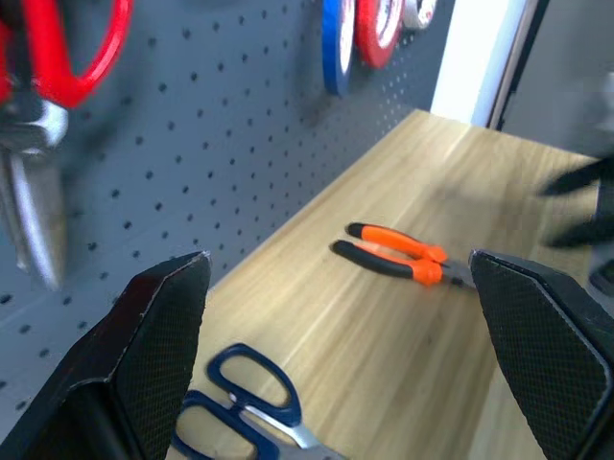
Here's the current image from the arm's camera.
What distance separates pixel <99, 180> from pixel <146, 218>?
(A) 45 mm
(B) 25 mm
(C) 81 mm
A
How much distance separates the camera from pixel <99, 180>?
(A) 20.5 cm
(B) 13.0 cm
A
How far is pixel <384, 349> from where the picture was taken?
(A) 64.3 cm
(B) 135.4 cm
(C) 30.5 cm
C
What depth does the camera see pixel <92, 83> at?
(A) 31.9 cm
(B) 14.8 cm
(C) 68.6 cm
B
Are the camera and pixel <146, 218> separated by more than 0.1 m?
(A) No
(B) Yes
B
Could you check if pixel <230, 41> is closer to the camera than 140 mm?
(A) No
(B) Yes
A
